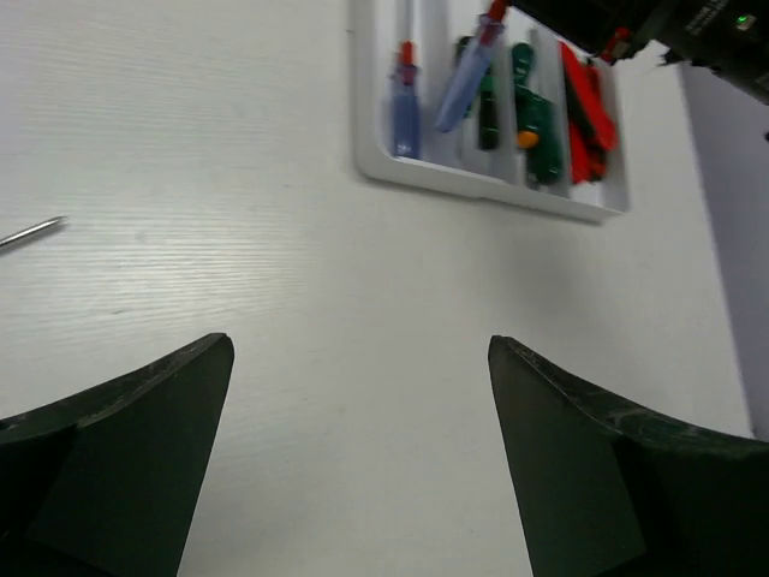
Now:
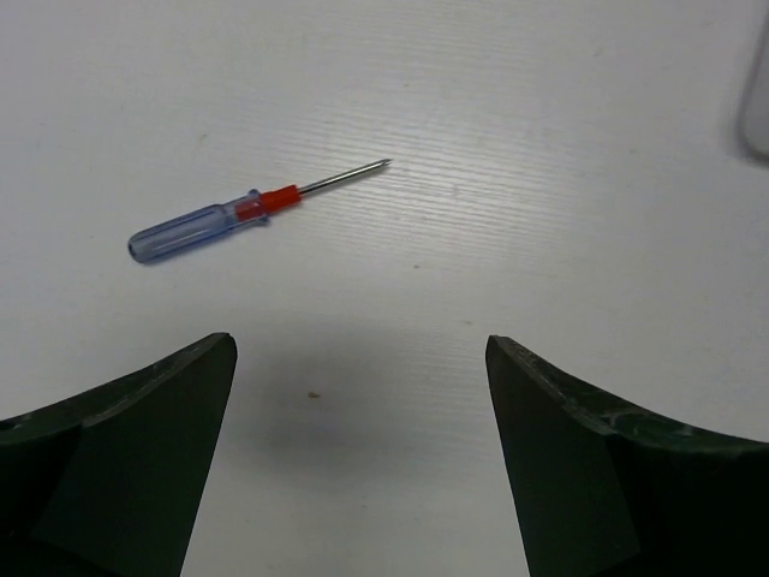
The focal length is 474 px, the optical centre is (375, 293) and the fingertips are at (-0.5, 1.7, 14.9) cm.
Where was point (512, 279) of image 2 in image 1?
[217, 305]
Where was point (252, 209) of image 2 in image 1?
out of view
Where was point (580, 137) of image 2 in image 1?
[243, 179]
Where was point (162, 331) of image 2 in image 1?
out of view
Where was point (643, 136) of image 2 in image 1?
[291, 174]
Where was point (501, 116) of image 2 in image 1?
[168, 168]
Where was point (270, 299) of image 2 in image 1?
out of view
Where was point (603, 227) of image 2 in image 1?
[282, 248]
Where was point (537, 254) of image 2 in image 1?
[235, 279]
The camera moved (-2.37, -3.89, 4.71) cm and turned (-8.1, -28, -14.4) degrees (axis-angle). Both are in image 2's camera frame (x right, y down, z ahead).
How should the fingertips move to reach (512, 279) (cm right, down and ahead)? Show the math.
Same point in image 1: (217, 305)
Lens distortion: small
Without the rotation = (217, 305) rotated by (8.1, 28, 14.4) degrees = (463, 228)
Shift in y = 228 − 279 = -51 px
Pixels from centre = 228 − 293 = -65 px
Depth = (focal length × move down − pixels from centre × move ahead) / shift = (474 × (-3.89) − (-65) × 4.71) / (-51) = (-1843.86 − (-306.15)) / (-51) = -1537.71 / (-51) = 30.2 cm
Right of the camera = (x − centre x) × depth / focal length = (512 − 375) × 30.2 / 474 = 8.7 cm
Down from the camera = (y − centre y) × depth / focal length = (279 − 293) × 30.2 / 474 = -0.9 cm
Offset = (right, down, depth) − fingertips = (8.7, -0.9, 30.2) − (-0.5, 1.7, 14.9) = (9.2, -2.6, 15.3) cm
Between the fingers? no
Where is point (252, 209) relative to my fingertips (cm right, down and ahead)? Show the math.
Same point in image 1: out of view, so can't triangulate
Estimated depth ≈ 26.7 cm
Right of the camera = (x − centre x) × depth / focal length = (252 − 375) × 26.7 / 474 = -6.9 cm
Down from the camera = (y − centre y) × depth / focal length = (209 − 293) × 26.7 / 474 = -4.7 cm
Offset = (right, down, depth) − fingertips = (-6.9, -4.7, 26.7) − (-0.5, 1.7, 14.9) = (-6.4, -6.4, 11.8) cm
Between the fingers? no
